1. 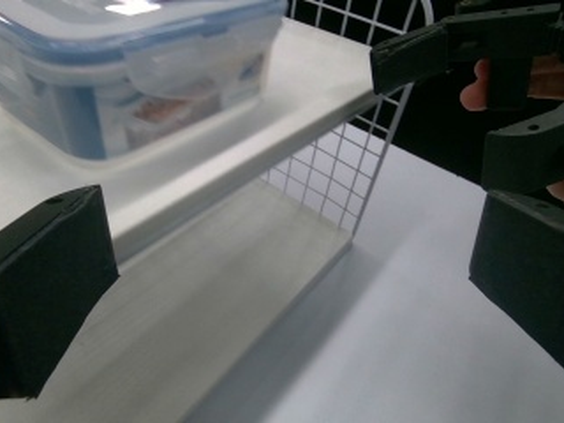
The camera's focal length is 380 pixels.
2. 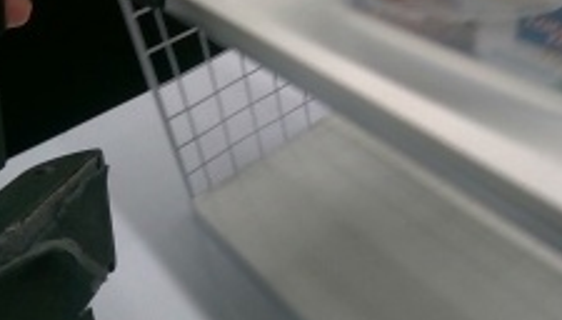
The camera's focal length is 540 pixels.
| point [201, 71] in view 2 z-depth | 563 millimeters |
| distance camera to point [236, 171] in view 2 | 435 millimeters |
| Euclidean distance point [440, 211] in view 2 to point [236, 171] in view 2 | 161 millimeters |
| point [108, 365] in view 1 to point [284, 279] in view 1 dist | 162 millimeters |
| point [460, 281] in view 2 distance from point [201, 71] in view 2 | 344 millimeters |
